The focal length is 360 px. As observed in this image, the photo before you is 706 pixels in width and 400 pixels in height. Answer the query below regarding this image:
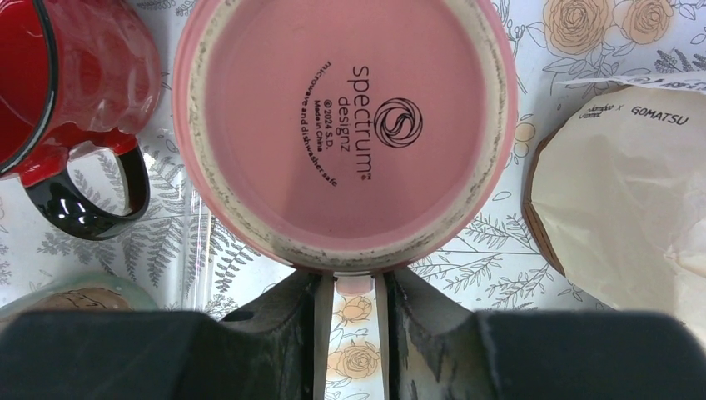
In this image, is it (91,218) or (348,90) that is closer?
(348,90)

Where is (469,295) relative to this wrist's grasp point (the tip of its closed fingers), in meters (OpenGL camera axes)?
(0.074, -0.041, -0.084)

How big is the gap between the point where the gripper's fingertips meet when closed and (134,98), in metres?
0.12

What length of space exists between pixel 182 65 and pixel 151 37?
11.5 centimetres

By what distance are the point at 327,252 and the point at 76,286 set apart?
0.18m

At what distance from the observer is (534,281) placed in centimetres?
23.4

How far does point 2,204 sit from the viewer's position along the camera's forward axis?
194 mm

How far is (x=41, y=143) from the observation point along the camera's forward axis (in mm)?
109

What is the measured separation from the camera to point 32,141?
10.7 centimetres

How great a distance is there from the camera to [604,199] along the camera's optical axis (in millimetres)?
144

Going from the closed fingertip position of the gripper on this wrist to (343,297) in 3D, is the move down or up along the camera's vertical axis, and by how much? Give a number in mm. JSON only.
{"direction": "down", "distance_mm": 40}

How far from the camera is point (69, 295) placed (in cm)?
17.7

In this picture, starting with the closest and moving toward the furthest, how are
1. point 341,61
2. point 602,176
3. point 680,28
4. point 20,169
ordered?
point 341,61 < point 20,169 < point 602,176 < point 680,28

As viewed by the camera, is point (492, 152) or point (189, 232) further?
point (189, 232)

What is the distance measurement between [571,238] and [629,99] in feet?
0.23

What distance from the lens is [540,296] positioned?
0.780 feet

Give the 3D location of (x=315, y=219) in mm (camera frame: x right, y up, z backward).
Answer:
(-10, -4, -92)

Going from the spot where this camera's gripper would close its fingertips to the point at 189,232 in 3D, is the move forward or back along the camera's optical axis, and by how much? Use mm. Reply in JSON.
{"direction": "forward", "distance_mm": 57}

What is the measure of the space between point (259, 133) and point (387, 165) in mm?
32

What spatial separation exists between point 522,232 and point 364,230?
16.7 centimetres

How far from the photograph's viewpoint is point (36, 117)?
17.3 cm

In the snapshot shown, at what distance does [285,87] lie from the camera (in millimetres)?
86

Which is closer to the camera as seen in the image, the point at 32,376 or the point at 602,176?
the point at 32,376

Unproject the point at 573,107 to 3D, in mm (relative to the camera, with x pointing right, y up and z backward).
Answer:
(125, 55, -206)

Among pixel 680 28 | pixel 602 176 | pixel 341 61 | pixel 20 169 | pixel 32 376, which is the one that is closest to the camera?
pixel 32 376

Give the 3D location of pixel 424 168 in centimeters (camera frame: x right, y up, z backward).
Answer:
(1.7, 0.9, -9.0)

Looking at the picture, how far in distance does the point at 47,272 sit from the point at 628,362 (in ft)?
0.88
